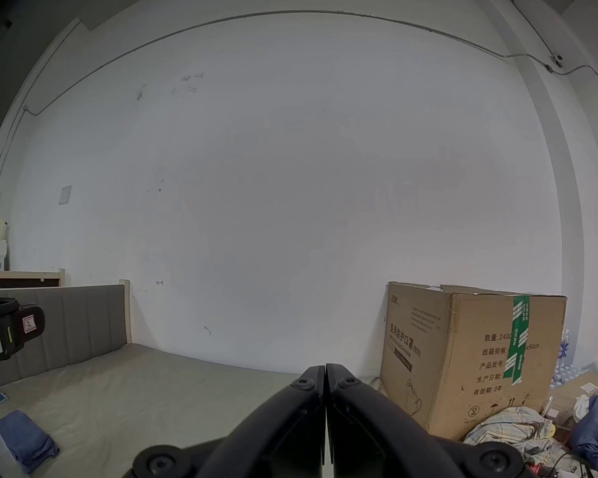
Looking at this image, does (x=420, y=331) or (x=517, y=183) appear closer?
(x=420, y=331)

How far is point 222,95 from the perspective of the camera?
1333mm

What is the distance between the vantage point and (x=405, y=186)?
1.131 m

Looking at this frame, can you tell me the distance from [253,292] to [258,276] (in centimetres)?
8.2

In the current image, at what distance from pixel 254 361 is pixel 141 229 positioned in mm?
1029

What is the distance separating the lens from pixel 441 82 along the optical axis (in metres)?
1.199

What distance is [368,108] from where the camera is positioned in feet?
3.991

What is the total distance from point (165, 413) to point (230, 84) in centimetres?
177.5

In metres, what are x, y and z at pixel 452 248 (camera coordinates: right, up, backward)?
(0.805, -0.033, -1.062)

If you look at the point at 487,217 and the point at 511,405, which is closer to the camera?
the point at 511,405

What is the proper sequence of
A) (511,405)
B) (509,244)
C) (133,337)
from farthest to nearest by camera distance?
1. (133,337)
2. (509,244)
3. (511,405)

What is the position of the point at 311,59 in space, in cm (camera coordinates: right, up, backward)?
(4.0, 122.9, -131.7)

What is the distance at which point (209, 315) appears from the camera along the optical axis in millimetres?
1147

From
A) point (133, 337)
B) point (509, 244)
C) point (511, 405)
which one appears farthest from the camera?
point (133, 337)

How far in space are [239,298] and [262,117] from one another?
1.018 metres

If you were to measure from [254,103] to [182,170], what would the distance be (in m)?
0.580

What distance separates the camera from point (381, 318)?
1061mm

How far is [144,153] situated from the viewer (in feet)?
4.387

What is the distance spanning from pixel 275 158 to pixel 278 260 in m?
0.542

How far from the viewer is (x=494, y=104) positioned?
113.9 cm

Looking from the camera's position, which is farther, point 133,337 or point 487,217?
point 133,337

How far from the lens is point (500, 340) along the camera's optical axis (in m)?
0.433

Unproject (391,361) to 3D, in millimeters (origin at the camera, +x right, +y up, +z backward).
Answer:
(392, -528, -868)
